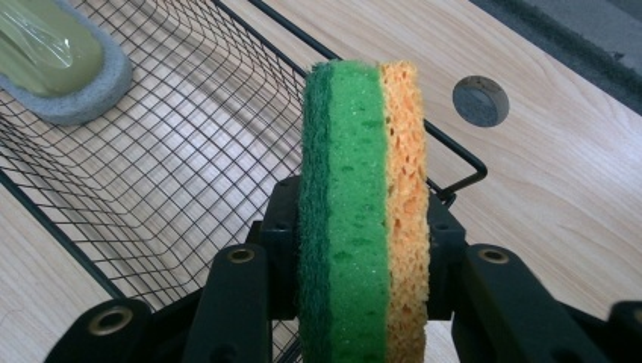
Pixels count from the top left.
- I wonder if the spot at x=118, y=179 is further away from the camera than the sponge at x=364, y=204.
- yes
